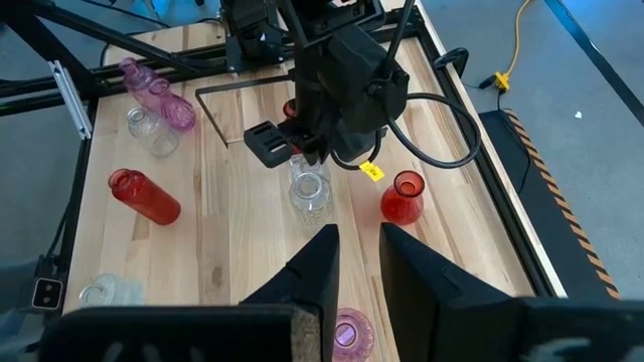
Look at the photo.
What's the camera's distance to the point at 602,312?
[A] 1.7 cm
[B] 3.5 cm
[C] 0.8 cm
[B] 3.5 cm
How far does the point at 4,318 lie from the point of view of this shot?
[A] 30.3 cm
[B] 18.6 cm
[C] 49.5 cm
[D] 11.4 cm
[C] 49.5 cm
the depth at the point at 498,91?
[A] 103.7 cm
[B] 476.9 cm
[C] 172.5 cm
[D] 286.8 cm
[C] 172.5 cm
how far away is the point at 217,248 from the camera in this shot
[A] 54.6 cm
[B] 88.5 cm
[A] 54.6 cm
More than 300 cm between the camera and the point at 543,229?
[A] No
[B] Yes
[A] No
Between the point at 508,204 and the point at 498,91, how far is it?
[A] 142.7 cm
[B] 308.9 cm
[A] 142.7 cm
